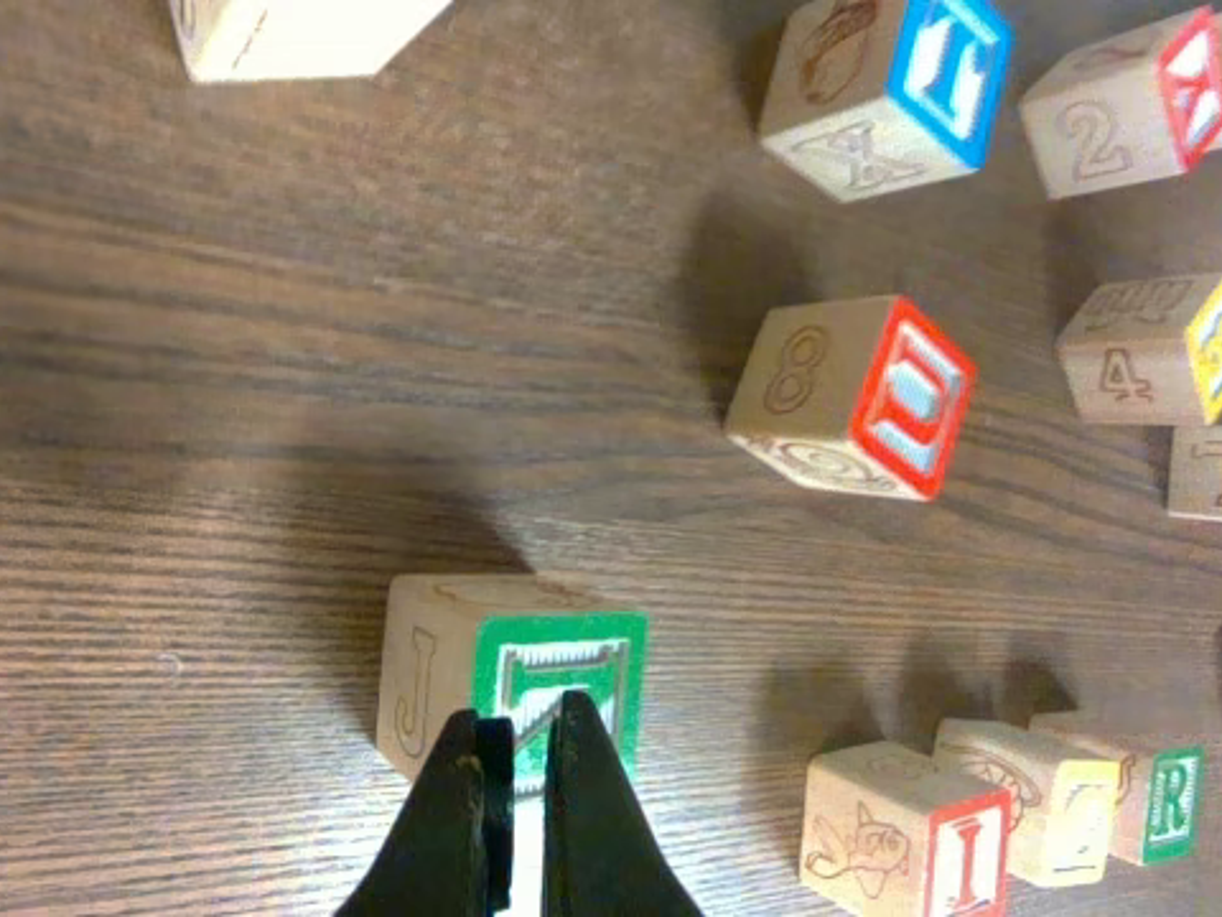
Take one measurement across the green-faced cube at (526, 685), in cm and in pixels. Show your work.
Actual size ~ 4.0 cm
Endpoints: (383, 675), (640, 694)
Apparent size = sqrt((640 - 383)**2 + (694 - 675)**2) = 258 px
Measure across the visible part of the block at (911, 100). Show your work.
Actual size ~ 4.3 cm
Endpoints: (767, 100), (999, 100)
Apparent size = 999 - 767 = 232 px
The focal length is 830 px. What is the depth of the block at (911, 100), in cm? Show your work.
Distance from the camera = focal length * actual size / apparent size = 830 * 4.3 / 232 = 15.4 cm
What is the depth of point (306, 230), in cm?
12.6
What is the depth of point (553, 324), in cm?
14.9
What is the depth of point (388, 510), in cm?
13.6
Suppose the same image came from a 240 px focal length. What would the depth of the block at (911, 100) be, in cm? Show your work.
Distance from the camera = focal length * actual size / apparent size = 240 * 4.3 / 232 = 4.4 cm
